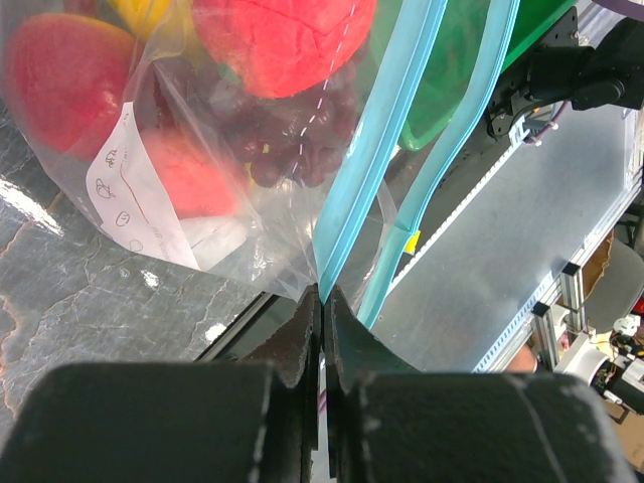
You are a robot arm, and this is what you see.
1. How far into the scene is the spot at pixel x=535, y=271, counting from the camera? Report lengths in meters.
0.732
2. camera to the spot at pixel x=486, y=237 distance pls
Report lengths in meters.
0.591
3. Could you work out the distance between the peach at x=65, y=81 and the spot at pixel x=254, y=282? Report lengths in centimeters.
21.4
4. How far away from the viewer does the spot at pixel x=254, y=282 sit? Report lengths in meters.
0.366
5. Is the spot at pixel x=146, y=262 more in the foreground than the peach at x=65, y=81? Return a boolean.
False
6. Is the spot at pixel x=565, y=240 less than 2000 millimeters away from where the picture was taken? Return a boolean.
True
